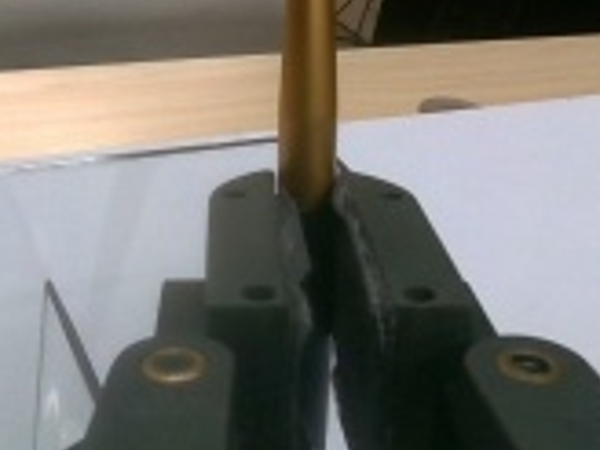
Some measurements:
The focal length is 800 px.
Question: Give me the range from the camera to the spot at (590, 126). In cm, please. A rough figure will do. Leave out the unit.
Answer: 41

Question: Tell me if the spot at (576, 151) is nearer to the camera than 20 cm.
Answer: no

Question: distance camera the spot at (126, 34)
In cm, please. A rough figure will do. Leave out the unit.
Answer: 170

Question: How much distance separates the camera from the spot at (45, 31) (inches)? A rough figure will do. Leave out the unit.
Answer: 61

